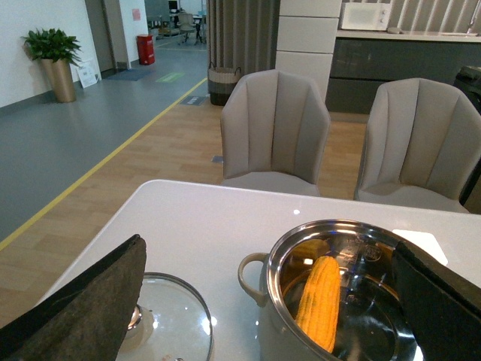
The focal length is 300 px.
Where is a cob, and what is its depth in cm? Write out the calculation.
Location: (318, 312)
Endpoints: (300, 300), (338, 305)
Apparent size = √((338 − 300)² + (305 − 300)²) = 38 px
Real size ≈ 5.0 cm
Distance = focal length × real size ÷ apparent size = 300 × 5.0 ÷ 38 = 39.5 cm
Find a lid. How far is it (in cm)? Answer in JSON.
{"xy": [174, 330], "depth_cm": 46.4}
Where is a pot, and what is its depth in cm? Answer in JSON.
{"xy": [374, 331], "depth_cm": 41.8}
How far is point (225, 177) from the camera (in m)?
1.446
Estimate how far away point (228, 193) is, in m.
0.796
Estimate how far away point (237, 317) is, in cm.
48.6
